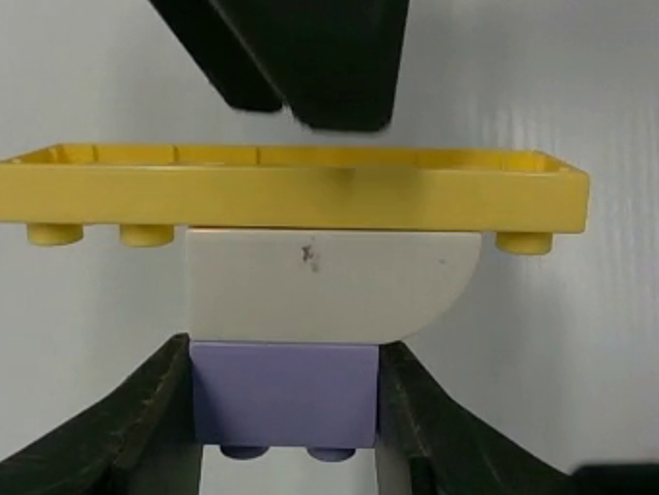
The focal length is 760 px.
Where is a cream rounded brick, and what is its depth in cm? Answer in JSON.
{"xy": [327, 285], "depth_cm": 12.8}
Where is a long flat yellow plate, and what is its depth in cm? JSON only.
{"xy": [288, 186], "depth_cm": 12.2}
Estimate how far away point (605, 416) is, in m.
0.275
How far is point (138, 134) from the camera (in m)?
0.337
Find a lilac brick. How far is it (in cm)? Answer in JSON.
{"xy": [283, 393], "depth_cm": 13.4}
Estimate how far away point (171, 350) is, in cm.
13.8
